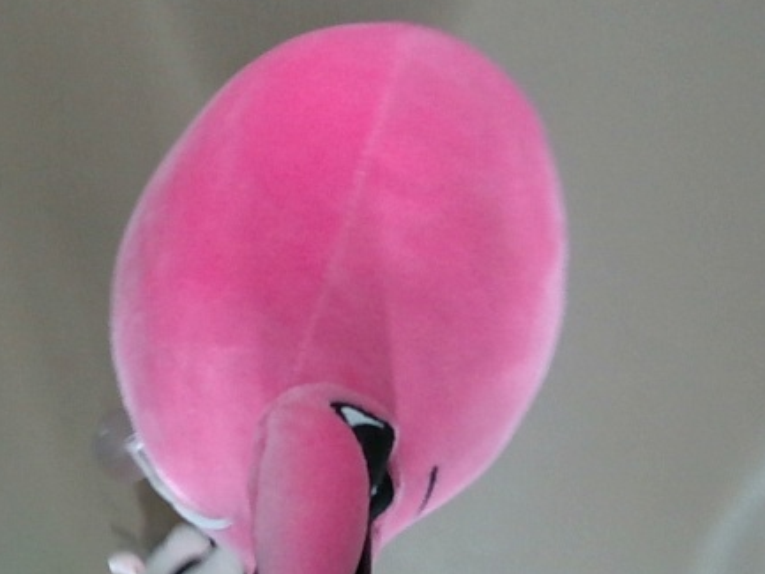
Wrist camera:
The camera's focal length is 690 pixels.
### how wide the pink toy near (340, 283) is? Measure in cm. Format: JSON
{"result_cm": 12.4}

